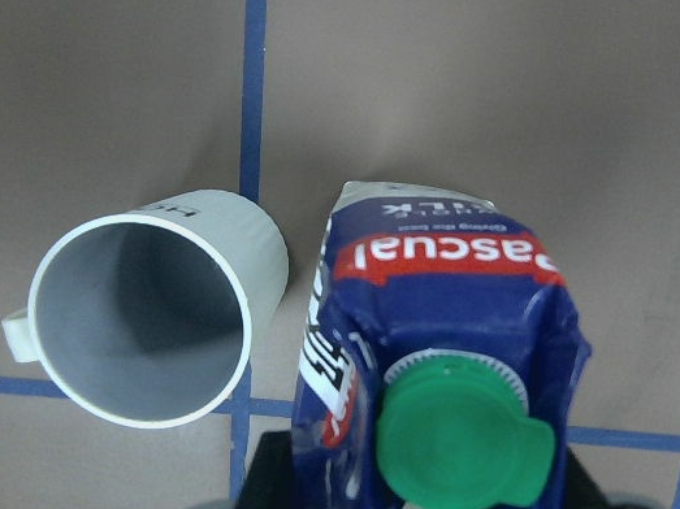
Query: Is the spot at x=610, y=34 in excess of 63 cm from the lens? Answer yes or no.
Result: No
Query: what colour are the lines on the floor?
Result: dark blue
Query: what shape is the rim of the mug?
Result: the rim of the mug is round.
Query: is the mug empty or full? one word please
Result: empty
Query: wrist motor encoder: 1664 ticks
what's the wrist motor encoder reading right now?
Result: 1664 ticks
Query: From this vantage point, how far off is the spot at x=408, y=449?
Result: 11.8 cm
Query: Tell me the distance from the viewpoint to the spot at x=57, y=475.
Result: 35.7 cm
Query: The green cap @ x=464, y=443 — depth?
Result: 11.6 cm
